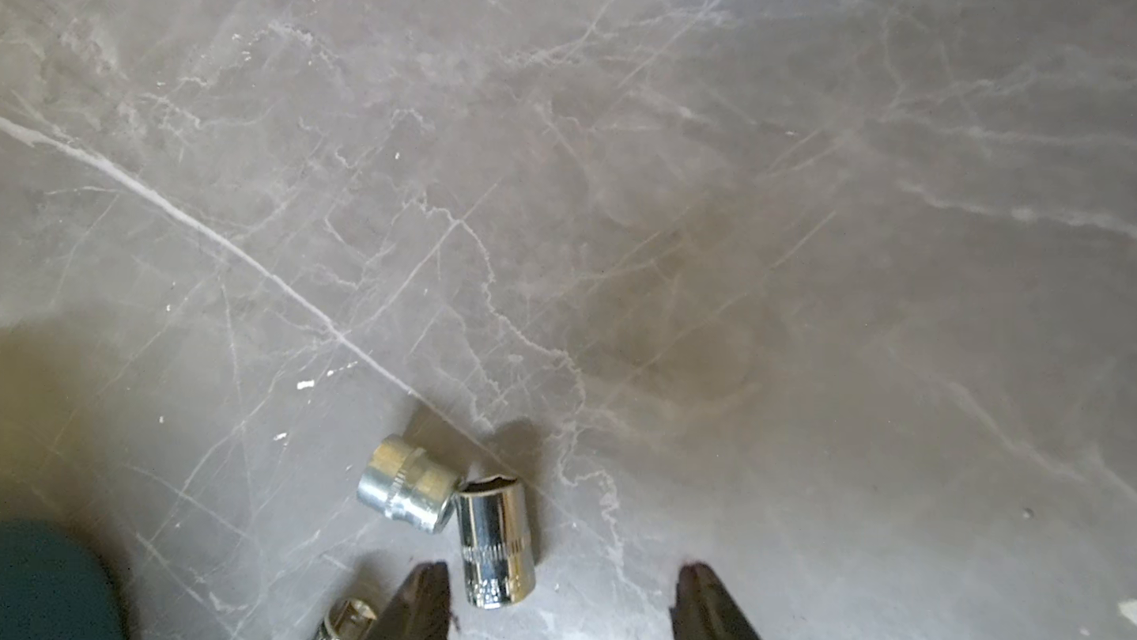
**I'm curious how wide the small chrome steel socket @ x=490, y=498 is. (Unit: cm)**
about 1.7 cm

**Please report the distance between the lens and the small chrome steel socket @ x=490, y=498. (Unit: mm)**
about 132 mm

